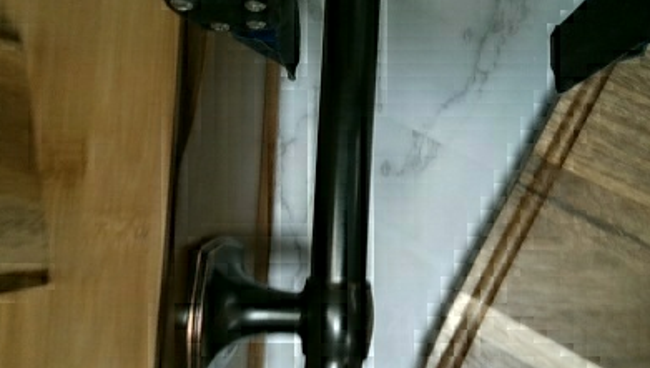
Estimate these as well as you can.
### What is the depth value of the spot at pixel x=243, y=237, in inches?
9.2 inches

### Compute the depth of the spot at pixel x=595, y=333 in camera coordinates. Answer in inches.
9.2 inches

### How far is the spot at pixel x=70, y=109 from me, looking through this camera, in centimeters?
15.8 centimeters

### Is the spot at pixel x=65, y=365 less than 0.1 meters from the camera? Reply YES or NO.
NO

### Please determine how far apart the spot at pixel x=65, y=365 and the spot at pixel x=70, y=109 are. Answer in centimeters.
7.7 centimeters

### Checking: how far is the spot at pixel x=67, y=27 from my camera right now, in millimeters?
160 millimeters

